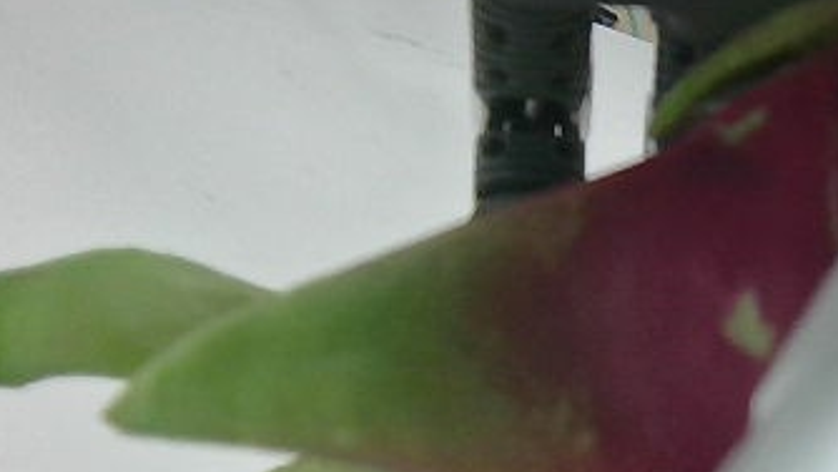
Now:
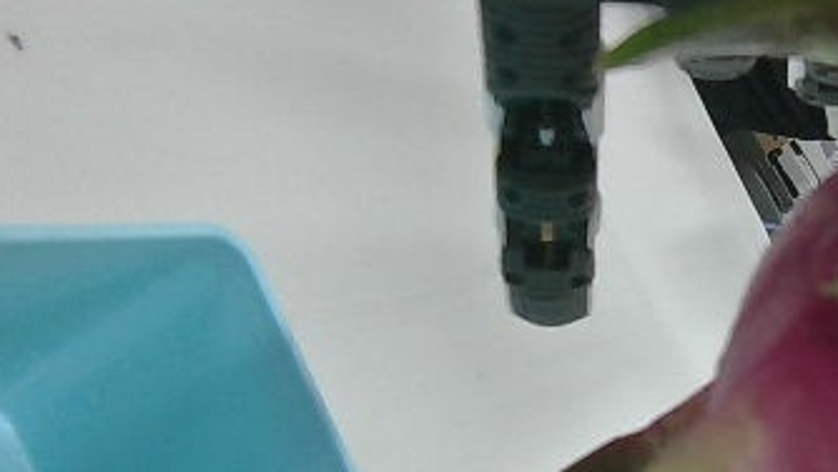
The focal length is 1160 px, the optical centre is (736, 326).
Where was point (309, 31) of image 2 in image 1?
hidden
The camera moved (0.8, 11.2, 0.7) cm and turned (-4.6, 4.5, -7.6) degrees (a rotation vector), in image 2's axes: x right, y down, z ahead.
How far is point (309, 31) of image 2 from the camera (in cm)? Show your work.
Same point in image 1: hidden, so can't triangulate
Estimated depth ≈ 63.6 cm
